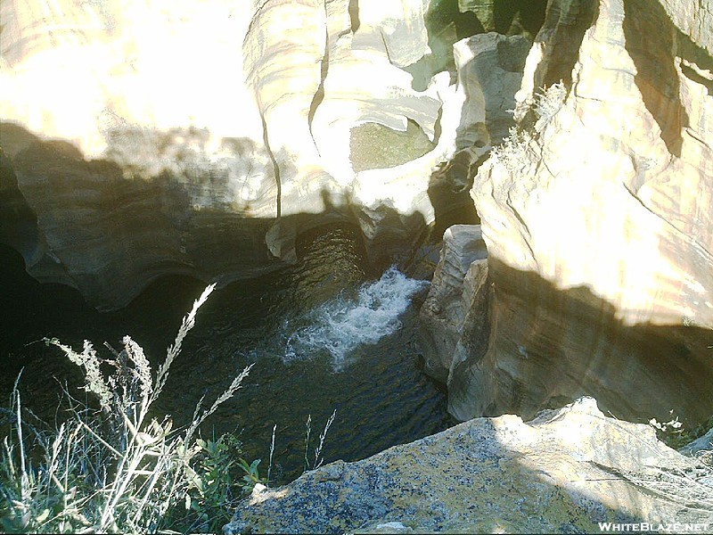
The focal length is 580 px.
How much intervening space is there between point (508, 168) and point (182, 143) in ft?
20.5

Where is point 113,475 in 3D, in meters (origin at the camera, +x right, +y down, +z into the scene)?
(-1.77, 1.52, 4.26)

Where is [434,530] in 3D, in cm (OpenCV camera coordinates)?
(34, 115, 254)

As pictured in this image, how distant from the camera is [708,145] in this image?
488 cm

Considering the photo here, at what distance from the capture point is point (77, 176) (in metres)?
10.1

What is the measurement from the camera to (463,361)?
8719 mm

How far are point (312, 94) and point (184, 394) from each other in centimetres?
640

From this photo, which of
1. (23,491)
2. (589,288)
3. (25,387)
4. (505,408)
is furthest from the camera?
(25,387)

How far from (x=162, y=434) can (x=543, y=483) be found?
201cm

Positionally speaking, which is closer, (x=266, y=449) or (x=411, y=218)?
(x=266, y=449)

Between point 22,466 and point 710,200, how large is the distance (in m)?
5.35

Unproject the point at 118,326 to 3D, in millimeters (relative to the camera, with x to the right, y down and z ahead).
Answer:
(-4535, 1127, 11094)

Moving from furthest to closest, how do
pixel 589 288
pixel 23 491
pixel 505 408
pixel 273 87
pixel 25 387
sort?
pixel 273 87, pixel 25 387, pixel 505 408, pixel 589 288, pixel 23 491

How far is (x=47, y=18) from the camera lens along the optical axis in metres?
8.75

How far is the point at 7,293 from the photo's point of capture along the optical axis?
11.6 metres

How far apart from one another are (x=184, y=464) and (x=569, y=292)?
4879 mm

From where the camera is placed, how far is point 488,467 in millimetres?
3080

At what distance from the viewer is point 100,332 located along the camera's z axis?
10984 mm

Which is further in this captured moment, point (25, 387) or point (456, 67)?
point (456, 67)

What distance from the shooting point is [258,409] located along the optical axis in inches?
365

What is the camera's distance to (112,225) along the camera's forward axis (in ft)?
36.0

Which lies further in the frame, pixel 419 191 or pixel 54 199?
pixel 419 191

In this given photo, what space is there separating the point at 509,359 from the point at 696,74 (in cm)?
406
